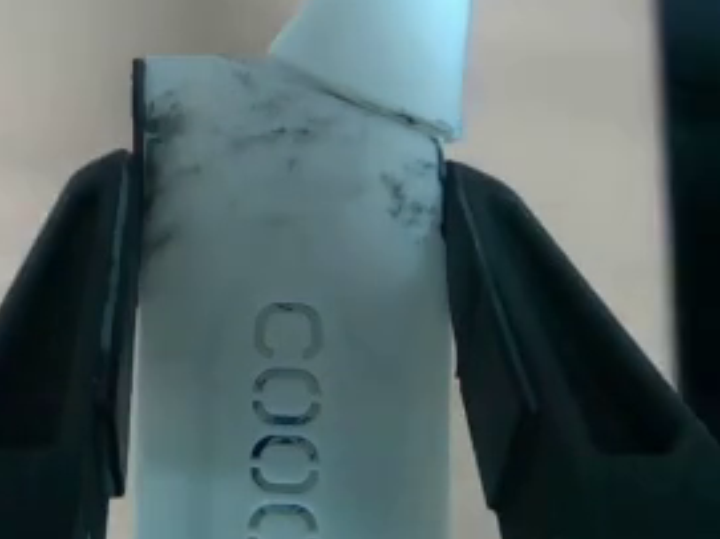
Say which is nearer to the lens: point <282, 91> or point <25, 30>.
point <282, 91>
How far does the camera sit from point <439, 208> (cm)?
approximately 13.3 cm
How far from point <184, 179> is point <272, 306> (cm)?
approximately 2.3 cm
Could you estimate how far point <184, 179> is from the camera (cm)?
approximately 12.6 cm
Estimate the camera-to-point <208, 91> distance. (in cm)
approximately 12.8 cm
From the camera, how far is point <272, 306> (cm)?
approximately 12.5 cm
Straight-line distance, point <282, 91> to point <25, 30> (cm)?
approximately 38.3 cm
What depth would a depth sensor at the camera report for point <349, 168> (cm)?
approximately 13.0 cm
